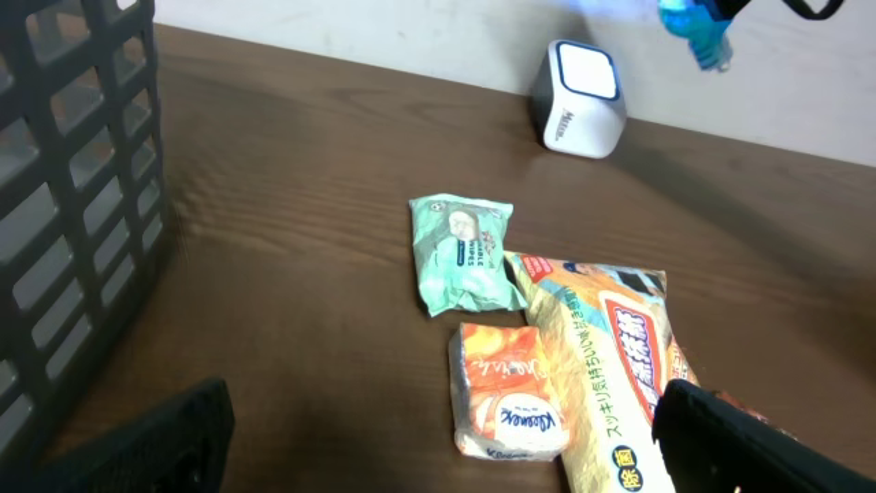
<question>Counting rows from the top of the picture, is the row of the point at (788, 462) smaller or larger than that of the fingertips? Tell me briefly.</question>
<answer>The row number is larger for the point at (788, 462).</answer>
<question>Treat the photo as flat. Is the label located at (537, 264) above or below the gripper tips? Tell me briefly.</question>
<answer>The label located at (537, 264) appears above the gripper tips in the photo.</answer>
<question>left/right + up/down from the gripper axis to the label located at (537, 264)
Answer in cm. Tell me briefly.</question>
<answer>Move the gripper 6.9 cm right and 7.8 cm down.</answer>
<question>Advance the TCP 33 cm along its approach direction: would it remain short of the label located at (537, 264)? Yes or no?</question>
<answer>no</answer>
